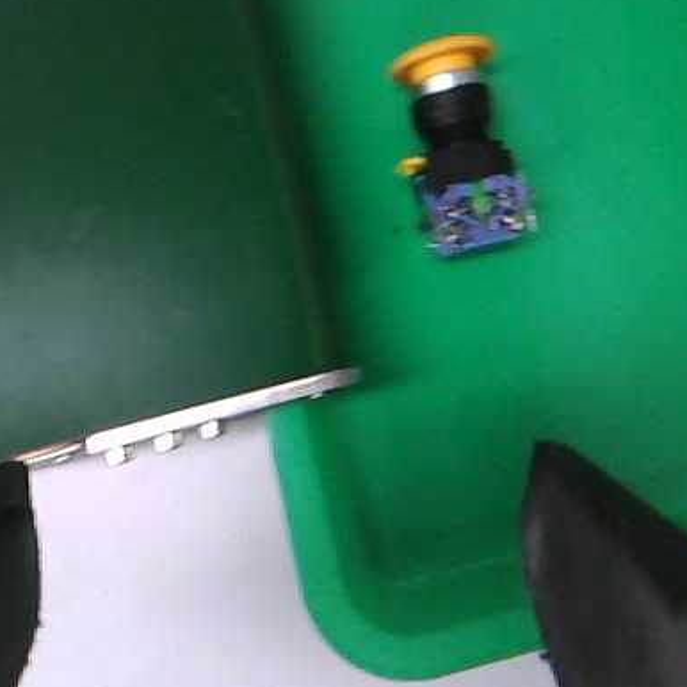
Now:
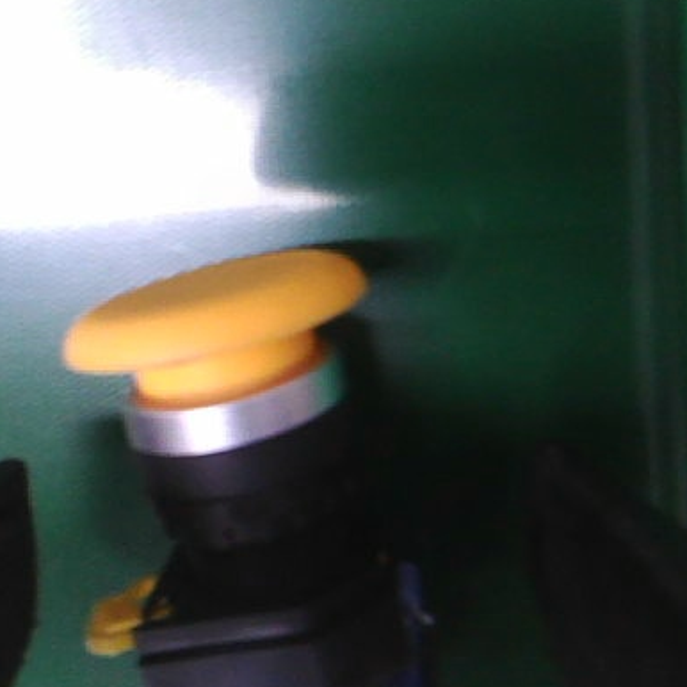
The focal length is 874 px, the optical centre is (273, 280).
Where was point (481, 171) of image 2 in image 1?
[168, 42]
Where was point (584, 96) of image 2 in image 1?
[206, 6]
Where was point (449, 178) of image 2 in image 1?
[154, 47]
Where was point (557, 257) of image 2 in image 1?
[209, 74]
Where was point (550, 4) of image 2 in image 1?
out of view
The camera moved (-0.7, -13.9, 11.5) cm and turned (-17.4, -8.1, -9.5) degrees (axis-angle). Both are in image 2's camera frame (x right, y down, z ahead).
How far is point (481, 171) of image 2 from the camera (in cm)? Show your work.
Match in image 1: (168, 42)
Lens distortion: small
Without the rotation = (168, 42) rotated by (17.4, 8.1, 9.5) degrees = (357, -283)
Disparity in y = -283 − 171 = -454 px
Pixels from centre = -283 − 280 = -563 px
Depth = (focal length × move down − pixels from centre × move ahead) / disparity = (874 × (-13.9) − (-563) × 11.5) / (-454) = (-12148.6 − (-6474.5)) / (-454) = -5674.1 / (-454) = 12.5 cm
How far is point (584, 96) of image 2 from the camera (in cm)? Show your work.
Match in image 1: (206, 6)
Lens distortion: small
Without the rotation = (206, 6) rotated by (17.4, 8.1, 9.5) degrees = (408, -326)
Disparity in y = -326 − 96 = -422 px
Pixels from centre = -326 − 280 = -606 px
Depth = (focal length × move down − pixels from centre × move ahead) / disparity = (874 × (-13.9) − (-606) × 11.5) / (-422) = (-12148.6 − (-6969)) / (-422) = -5179.6 / (-422) = 12.3 cm
